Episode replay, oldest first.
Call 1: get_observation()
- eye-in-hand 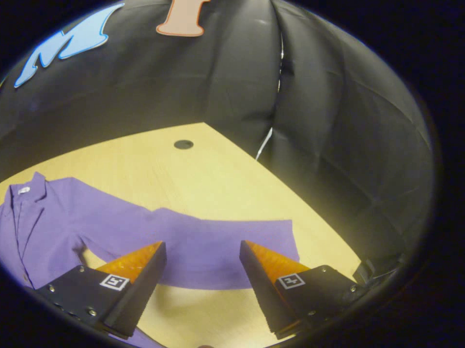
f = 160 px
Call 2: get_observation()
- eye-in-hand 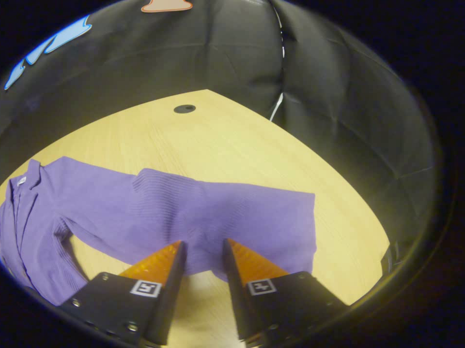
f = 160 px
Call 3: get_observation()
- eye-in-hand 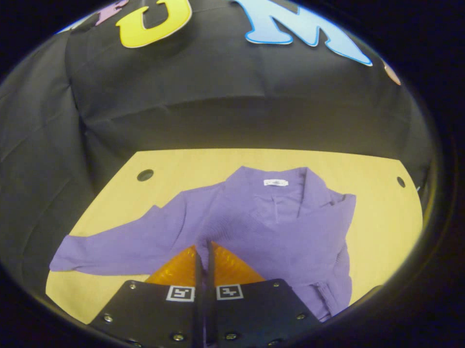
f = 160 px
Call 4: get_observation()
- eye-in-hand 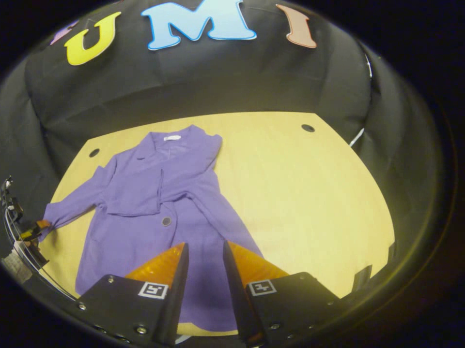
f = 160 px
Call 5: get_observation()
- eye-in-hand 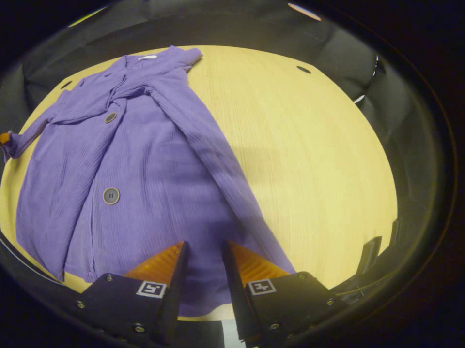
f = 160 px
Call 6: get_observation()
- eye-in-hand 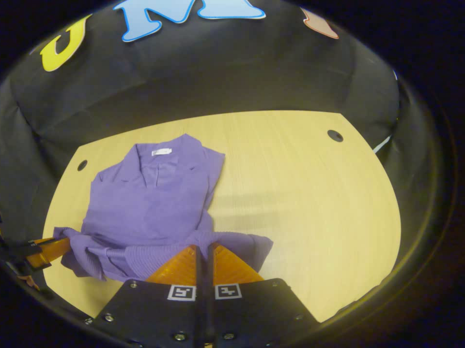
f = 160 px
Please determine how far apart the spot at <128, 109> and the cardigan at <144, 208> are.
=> around 38.2 cm
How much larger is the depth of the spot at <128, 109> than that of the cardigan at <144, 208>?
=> around 12.8 cm
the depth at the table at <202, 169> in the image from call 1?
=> around 31.0 cm
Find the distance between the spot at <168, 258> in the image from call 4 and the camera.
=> around 10.1 cm
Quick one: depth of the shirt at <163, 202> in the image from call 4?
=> around 29.1 cm
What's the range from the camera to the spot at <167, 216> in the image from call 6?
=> around 24.4 cm
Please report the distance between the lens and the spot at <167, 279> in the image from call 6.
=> around 7.1 cm
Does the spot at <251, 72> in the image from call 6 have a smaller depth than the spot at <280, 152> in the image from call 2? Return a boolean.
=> false
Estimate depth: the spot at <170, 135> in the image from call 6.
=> around 42.9 cm
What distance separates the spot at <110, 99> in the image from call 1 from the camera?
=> around 29.8 cm
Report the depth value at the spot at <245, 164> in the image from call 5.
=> around 17.9 cm
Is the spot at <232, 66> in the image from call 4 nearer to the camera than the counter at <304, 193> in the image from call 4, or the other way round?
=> the counter at <304, 193> in the image from call 4
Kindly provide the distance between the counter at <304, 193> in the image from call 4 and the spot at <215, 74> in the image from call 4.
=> around 51.1 cm
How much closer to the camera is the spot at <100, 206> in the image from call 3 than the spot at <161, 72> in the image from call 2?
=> 5.4 cm
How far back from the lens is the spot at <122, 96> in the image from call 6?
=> around 33.3 cm
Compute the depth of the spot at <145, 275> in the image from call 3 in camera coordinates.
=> around 16.7 cm
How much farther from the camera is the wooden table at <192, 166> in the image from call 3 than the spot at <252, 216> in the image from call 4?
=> 11.0 cm
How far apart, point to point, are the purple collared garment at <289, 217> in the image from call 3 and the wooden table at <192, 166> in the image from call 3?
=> around 28.4 cm
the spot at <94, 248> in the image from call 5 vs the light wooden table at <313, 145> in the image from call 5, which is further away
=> the light wooden table at <313, 145> in the image from call 5
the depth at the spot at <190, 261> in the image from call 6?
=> around 9.9 cm
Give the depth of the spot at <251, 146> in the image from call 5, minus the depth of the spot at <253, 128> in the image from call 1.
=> -43.8 cm
